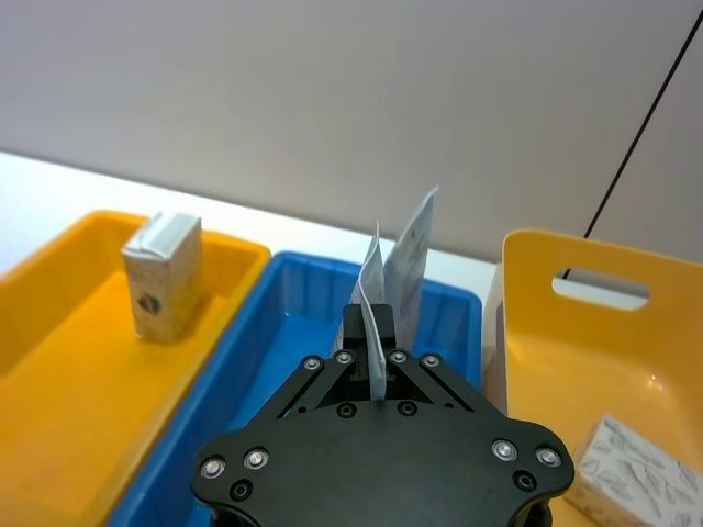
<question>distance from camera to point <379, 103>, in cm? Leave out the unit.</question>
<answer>44.5</answer>
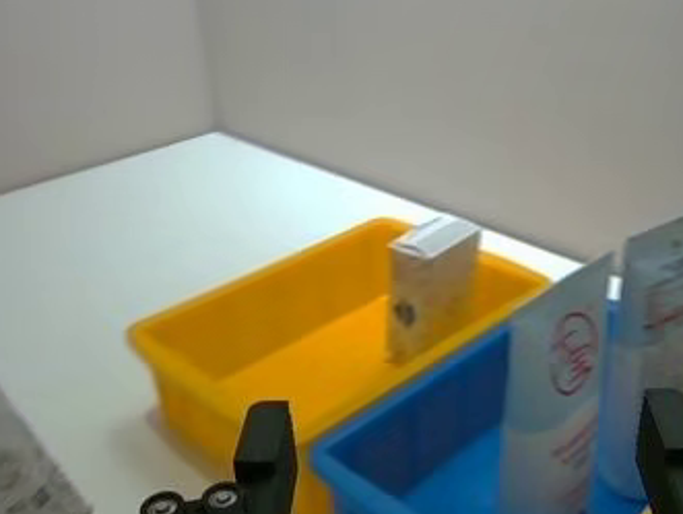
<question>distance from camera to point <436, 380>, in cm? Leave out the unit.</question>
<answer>45.9</answer>
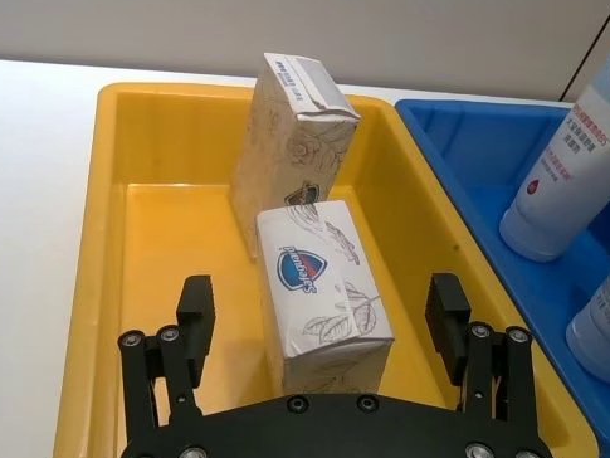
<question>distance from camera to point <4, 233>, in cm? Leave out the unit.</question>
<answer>28.5</answer>
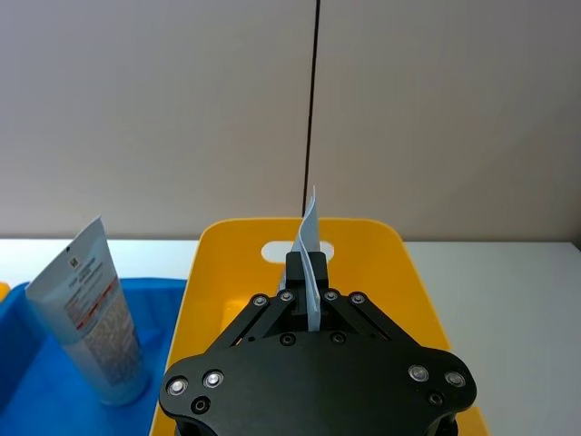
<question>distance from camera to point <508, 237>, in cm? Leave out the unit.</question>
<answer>57.7</answer>
